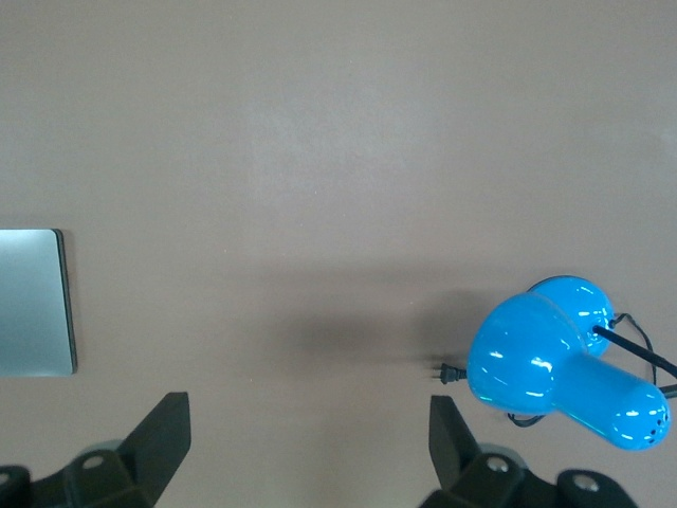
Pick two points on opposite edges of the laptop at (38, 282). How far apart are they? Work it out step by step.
True size ≈ 21.1 cm
Edge pixels: (38, 230), (38, 376)
Size in pixels = 376 − 230 = 146 px
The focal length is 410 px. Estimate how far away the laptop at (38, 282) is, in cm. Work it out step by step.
Distance from the camera = focal length × true size ÷ size in pixels = 410 × 21.1 ÷ 146 = 59.3 cm
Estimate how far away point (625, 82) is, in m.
0.526
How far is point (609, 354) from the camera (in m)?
0.584
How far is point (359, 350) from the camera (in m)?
0.584
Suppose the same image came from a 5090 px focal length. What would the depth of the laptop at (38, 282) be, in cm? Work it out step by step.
Distance from the camera = focal length × true size ÷ size in pixels = 5090 × 21.1 ÷ 146 = 735.6 cm
